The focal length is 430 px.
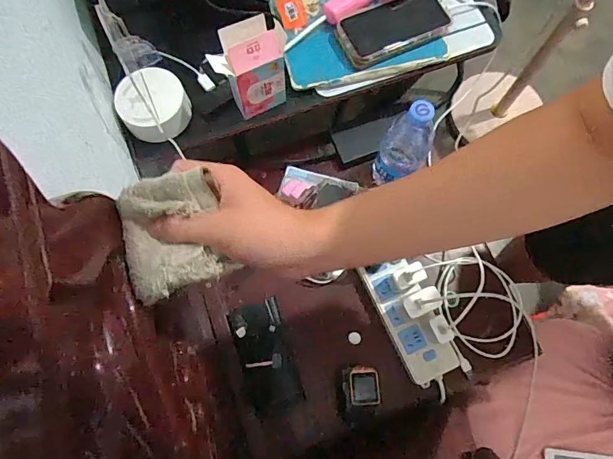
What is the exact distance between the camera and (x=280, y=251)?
0.32 metres

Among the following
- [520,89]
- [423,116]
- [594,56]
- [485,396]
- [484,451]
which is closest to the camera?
[423,116]

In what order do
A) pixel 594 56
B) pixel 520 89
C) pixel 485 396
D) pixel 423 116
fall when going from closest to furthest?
pixel 423 116 < pixel 485 396 < pixel 520 89 < pixel 594 56

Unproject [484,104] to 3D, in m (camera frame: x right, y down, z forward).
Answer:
(0.554, -0.390, 1.331)

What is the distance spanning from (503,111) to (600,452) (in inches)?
39.16

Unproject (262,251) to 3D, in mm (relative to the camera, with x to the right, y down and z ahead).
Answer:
(-32, 16, 316)

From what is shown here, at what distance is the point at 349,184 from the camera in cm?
70.1

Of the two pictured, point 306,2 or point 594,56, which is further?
point 594,56

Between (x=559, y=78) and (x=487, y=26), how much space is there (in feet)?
3.95

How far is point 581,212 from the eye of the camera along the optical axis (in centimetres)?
32.8

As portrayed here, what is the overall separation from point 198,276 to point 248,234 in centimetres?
4.7

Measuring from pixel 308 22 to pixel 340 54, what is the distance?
0.247ft

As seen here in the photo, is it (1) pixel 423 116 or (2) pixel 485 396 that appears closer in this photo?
(1) pixel 423 116

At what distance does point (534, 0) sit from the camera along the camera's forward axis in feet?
5.53

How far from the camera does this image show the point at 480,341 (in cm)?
64.7

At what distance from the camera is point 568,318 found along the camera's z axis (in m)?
0.81

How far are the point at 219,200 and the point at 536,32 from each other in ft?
6.36

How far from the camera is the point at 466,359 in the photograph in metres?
0.63

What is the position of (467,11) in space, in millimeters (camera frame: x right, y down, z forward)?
(245, -332, 651)

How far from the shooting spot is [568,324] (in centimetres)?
78.0

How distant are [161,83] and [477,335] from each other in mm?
583

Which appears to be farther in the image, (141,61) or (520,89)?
(520,89)

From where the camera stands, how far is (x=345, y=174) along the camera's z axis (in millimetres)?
720
